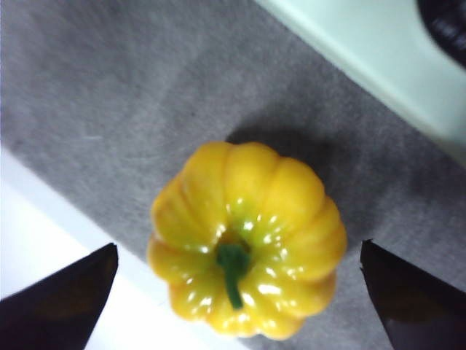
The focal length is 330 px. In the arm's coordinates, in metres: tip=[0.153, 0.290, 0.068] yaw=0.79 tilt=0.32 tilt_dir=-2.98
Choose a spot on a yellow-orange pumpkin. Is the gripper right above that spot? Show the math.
Yellow-orange pumpkin: at (248, 241)
Going straight down, the gripper lands at: (241, 253)
Offset right in the image ≈ 0.003 m
Offset up in the image ≈ 0.006 m
Image right, in the arm's axes = (cos(yaw), sin(yaw)) = (cos(0.79), sin(0.79)) = (0.704, 0.710)
Image up, in the arm's axes = (-sin(yaw), cos(yaw)) = (-0.710, 0.704)
Move = offset right × image right + offset up × image up = 0.003 × (0.704, 0.710) + 0.006 × (-0.710, 0.704) = (-0.002, 0.006) m
Target = tip + move = (0.153, 0.290) + (-0.002, 0.006) = (0.151, 0.296) m
Distance to move = √((-0.002)² + 0.006²) = 0.006 m
Lined up (within 0.02 m)? 0.006 < 0.02, so yes
